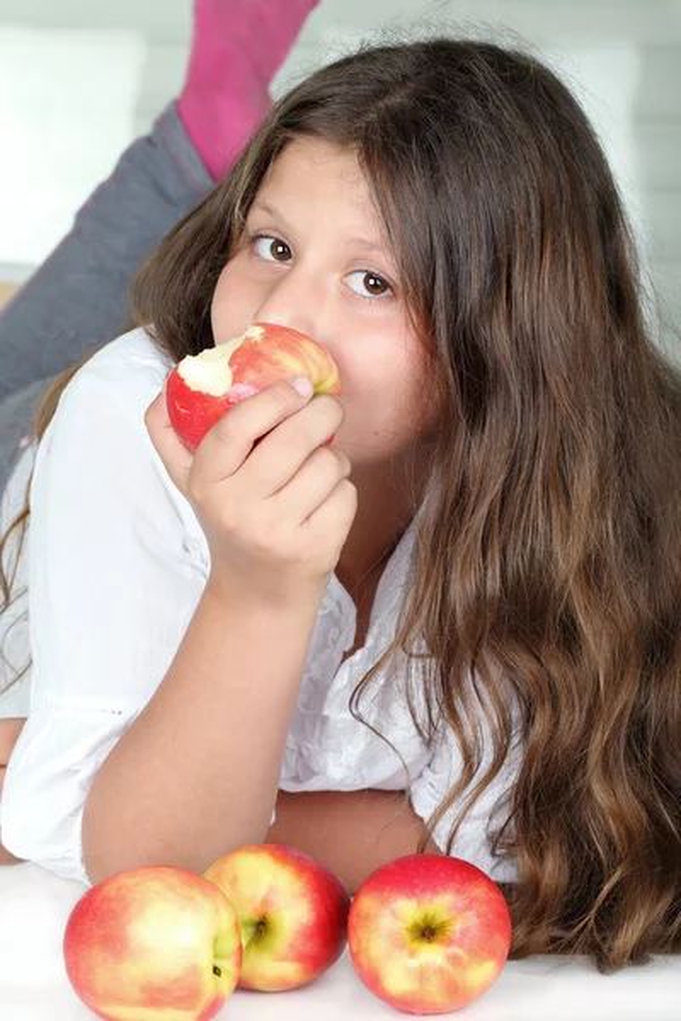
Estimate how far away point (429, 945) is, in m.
0.985
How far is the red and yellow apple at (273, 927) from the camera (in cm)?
100.2
